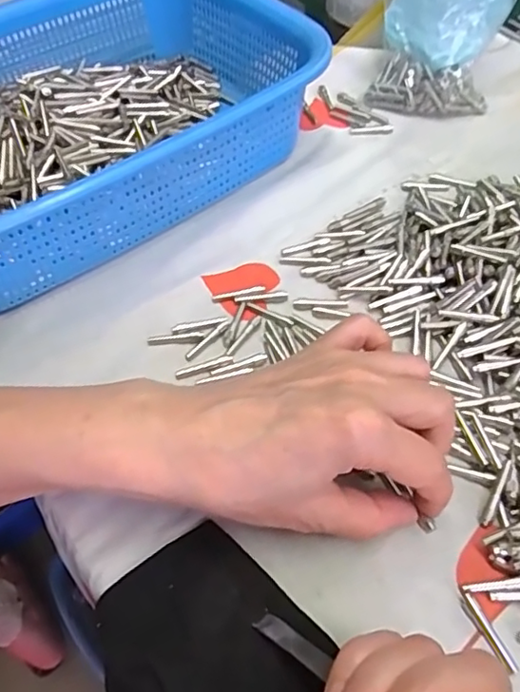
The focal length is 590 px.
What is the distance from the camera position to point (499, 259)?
31.0 cm

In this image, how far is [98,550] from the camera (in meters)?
0.247

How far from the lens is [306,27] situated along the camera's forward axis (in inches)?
14.30

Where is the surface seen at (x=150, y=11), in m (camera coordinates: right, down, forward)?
(-0.084, -0.257, 0.445)

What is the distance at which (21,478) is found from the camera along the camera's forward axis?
0.222 metres

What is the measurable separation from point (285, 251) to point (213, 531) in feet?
0.556

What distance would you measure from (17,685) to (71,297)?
814 millimetres

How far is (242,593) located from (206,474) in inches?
2.38

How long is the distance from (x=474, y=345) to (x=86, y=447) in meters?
0.190

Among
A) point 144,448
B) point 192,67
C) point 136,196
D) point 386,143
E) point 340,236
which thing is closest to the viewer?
point 144,448

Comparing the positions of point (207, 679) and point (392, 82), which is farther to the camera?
point (392, 82)

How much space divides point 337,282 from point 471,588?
16.6 centimetres

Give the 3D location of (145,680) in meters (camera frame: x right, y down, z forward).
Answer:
(-0.042, 0.122, 0.215)

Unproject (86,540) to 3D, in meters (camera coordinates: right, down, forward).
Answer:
(-0.074, 0.082, 0.249)

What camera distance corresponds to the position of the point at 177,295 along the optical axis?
32.5 cm

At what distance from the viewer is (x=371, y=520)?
0.232 metres

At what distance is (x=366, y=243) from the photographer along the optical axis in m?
0.340

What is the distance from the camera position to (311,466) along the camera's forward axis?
0.205 metres

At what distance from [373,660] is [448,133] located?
0.343 meters

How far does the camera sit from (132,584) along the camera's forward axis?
0.237 m

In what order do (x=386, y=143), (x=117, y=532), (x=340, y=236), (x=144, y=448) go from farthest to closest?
(x=386, y=143) > (x=340, y=236) > (x=117, y=532) > (x=144, y=448)

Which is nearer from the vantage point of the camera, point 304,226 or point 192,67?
point 304,226

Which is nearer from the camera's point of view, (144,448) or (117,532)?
(144,448)
